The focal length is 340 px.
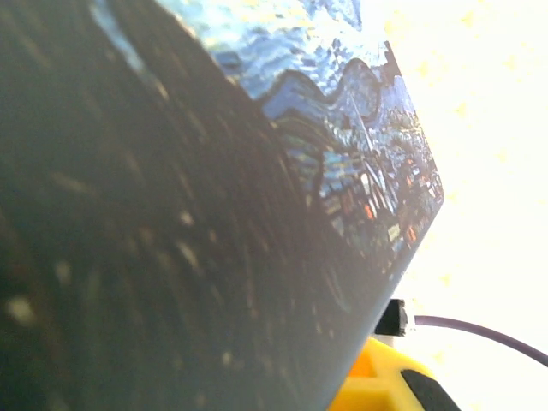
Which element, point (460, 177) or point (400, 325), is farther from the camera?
point (460, 177)

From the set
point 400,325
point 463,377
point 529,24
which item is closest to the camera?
point 400,325

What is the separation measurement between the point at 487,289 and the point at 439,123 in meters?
0.286

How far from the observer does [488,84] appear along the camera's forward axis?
53.0 cm

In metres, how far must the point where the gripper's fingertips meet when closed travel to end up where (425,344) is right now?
0.609

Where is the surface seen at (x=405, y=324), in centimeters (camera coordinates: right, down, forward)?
(8.8, 7.6, 21.7)

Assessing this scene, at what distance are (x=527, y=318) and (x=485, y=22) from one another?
473 mm

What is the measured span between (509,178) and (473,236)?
0.349ft

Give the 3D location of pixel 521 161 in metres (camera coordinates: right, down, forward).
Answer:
(0.392, -0.070, 0.520)

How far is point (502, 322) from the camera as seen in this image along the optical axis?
0.545m

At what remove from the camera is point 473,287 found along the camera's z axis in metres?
0.557

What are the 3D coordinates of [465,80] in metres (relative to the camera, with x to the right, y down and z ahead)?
(0.317, -0.204, 0.542)

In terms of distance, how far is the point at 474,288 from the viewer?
0.556 metres

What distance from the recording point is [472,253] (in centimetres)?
55.4

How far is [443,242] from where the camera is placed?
1.870ft

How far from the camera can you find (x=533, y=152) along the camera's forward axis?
0.514 metres

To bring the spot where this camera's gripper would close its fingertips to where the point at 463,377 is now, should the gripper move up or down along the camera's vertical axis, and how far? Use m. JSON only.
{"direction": "down", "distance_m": 0.259}

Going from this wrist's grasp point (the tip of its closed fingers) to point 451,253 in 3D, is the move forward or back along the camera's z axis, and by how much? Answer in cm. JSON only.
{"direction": "forward", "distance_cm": 47.2}

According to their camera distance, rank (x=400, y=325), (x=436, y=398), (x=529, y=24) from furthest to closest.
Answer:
(x=529, y=24) → (x=400, y=325) → (x=436, y=398)

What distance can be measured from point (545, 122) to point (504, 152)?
0.215ft

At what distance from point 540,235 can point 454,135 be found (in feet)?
0.661

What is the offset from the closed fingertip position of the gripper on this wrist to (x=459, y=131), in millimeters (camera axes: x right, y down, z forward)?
(310, -158, 456)

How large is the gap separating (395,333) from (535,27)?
55.4 cm

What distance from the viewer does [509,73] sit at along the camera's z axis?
51.8 cm

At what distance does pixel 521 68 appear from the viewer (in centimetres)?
51.2

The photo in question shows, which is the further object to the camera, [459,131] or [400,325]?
[459,131]

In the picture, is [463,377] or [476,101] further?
[463,377]
